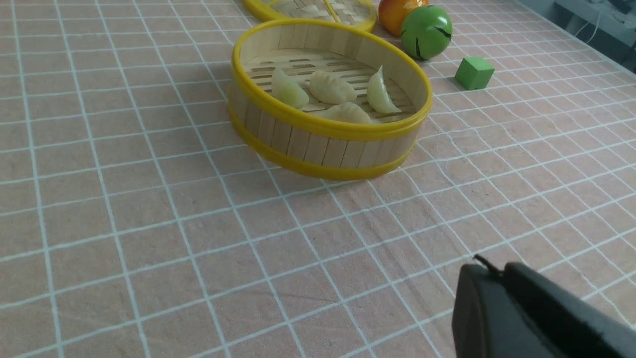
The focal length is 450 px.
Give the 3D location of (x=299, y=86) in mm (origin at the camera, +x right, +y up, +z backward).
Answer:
(-25, 113, -517)

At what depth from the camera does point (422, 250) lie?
429mm

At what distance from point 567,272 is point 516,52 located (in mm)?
564

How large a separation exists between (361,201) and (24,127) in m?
0.329

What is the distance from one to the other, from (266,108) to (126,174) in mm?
140

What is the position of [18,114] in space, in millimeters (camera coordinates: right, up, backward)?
(-290, 67, -431)

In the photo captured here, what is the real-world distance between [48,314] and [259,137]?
9.40 inches

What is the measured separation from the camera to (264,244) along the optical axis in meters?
0.388

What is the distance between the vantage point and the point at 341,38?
557 mm

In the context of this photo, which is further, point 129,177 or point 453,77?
point 453,77

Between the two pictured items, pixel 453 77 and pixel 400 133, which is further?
pixel 453 77

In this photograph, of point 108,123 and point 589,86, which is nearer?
point 108,123

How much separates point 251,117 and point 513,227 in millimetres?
301

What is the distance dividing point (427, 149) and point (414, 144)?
1.54 inches

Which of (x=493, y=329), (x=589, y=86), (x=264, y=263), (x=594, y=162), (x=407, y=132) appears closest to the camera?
(x=493, y=329)

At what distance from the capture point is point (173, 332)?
31.4cm

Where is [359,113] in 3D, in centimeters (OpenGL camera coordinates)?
(3.9, 7.3, -45.5)

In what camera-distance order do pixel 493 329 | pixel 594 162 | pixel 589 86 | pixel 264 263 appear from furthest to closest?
pixel 589 86
pixel 594 162
pixel 264 263
pixel 493 329

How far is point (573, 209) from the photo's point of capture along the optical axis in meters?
0.536

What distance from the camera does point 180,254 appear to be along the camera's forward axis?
0.360 meters

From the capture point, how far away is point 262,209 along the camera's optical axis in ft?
1.369

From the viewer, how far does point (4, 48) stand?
1.642 ft

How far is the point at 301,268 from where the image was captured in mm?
379
